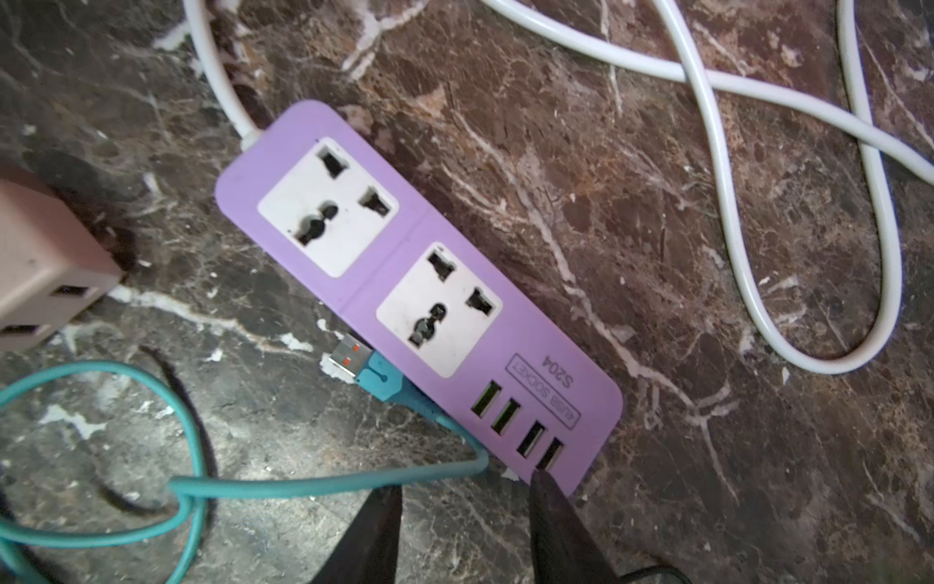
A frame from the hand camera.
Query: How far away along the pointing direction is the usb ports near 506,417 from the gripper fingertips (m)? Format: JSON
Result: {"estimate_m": 0.027}
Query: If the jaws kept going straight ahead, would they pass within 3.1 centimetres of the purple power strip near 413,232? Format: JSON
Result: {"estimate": false}
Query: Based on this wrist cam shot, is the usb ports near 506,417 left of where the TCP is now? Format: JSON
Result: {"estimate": false}
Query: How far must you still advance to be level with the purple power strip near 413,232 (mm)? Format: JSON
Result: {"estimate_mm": 51}
